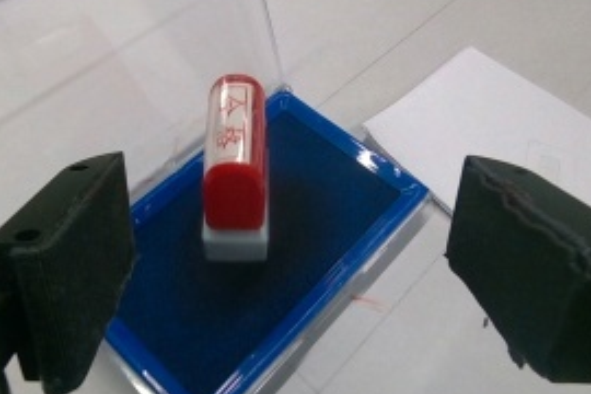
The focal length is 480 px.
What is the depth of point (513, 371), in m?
0.177
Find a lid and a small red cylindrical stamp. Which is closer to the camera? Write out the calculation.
Lid: pixel (68, 73), depth ≈ 18.3 cm
Small red cylindrical stamp: pixel (235, 128), depth ≈ 15.1 cm
Depths: 15.1 < 18.3
Closer to the camera: small red cylindrical stamp
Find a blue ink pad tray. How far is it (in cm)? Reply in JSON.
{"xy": [213, 322], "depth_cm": 16.8}
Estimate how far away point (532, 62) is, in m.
0.260
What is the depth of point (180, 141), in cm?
22.6
